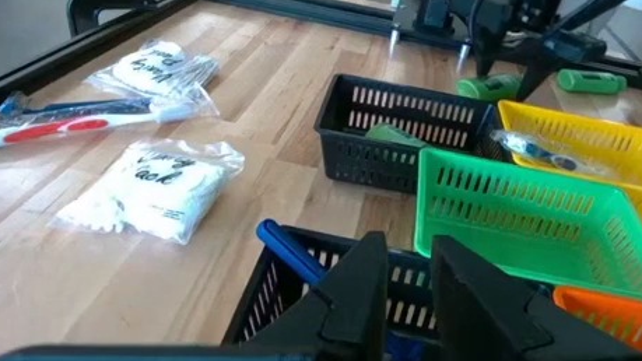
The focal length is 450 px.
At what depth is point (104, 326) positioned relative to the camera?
0.26m

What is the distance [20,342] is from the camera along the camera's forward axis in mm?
246

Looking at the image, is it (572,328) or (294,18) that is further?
(294,18)

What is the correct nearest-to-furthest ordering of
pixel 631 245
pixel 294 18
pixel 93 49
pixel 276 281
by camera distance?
pixel 276 281 → pixel 631 245 → pixel 93 49 → pixel 294 18

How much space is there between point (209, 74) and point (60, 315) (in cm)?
30.2

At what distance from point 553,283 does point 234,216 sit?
0.704ft

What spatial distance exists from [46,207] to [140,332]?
0.13m

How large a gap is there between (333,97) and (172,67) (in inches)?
7.15

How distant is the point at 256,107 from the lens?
465 mm

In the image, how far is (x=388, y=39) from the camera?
67.7 cm

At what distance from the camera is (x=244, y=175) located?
0.37 meters

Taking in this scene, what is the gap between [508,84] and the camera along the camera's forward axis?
1.750 ft

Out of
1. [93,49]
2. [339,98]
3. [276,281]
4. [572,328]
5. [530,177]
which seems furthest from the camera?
[93,49]

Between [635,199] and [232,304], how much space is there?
293 mm

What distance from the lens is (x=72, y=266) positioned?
287 mm

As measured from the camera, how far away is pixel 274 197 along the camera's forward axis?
0.35 metres

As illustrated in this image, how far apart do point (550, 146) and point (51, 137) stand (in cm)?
42.0

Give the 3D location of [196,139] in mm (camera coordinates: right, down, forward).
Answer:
(-107, -36, 410)

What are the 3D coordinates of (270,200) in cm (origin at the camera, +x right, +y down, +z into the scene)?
(-3.7, 1.5, 35.2)

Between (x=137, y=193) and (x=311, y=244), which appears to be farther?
(x=137, y=193)

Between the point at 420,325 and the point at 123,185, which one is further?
the point at 123,185

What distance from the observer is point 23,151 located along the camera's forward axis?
0.37 meters

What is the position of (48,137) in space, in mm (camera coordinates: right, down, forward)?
(-217, -34, 387)
